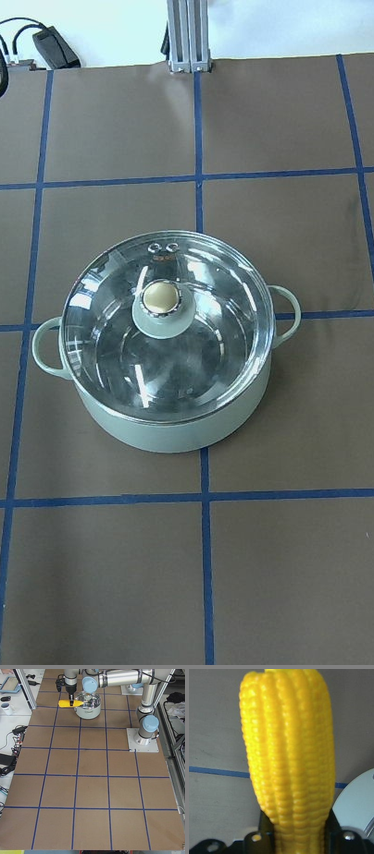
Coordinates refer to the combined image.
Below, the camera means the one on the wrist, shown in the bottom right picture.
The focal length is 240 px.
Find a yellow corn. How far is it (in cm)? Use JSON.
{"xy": [287, 760], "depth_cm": 11.6}
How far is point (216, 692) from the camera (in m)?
0.42
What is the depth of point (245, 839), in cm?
11.2
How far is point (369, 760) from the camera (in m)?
0.45
